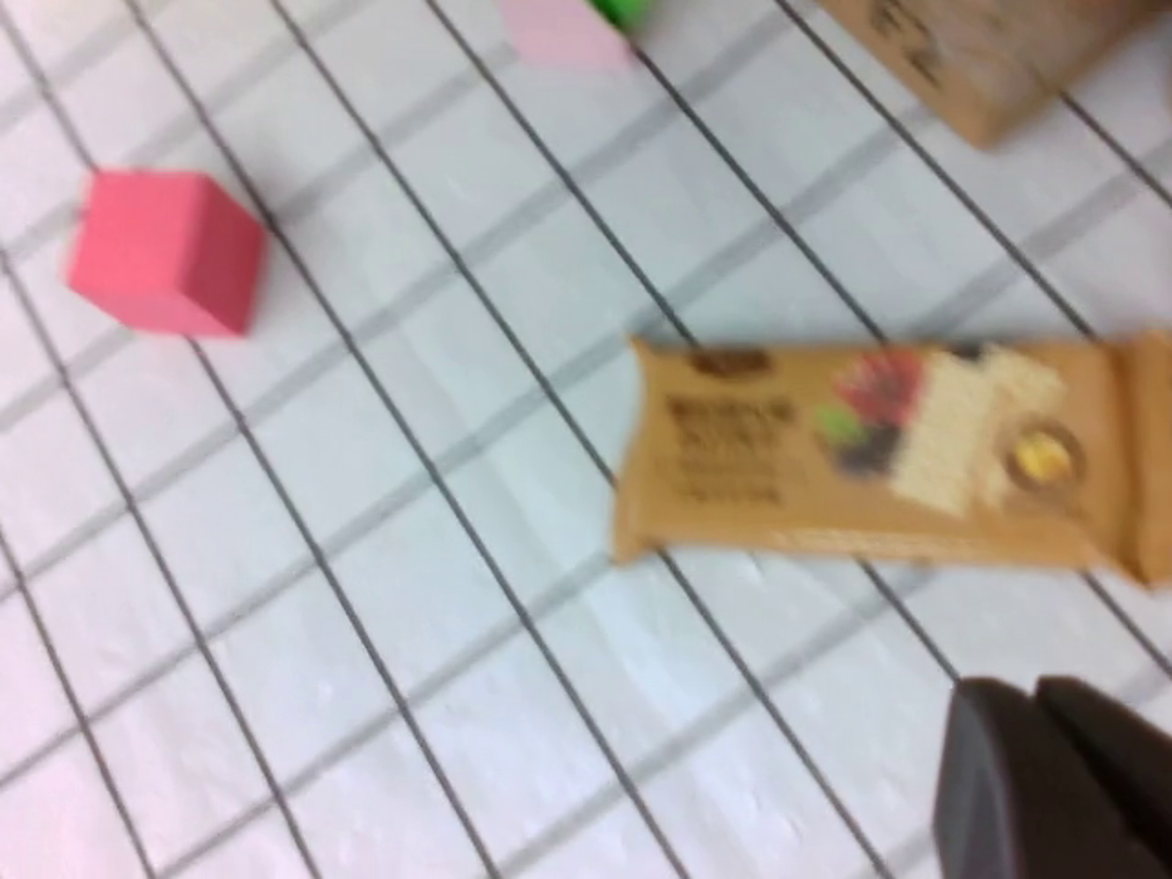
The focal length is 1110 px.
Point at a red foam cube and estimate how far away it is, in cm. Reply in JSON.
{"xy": [169, 255], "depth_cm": 30.6}
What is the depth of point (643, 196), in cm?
31.9
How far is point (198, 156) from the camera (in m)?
0.35
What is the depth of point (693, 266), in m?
0.31
